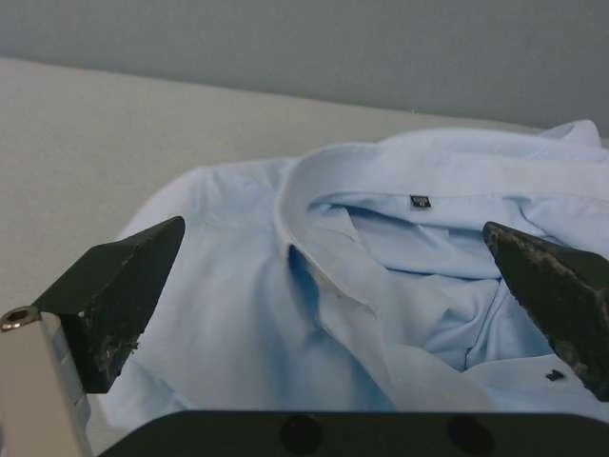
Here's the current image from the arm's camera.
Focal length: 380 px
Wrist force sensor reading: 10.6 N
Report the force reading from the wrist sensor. 10.6 N
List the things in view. gripper fingers, garment, flat surface
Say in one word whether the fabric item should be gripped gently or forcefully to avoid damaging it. gently
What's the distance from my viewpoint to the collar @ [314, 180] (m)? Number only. 0.258
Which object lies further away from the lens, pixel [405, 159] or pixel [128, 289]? pixel [405, 159]
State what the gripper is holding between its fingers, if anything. nothing
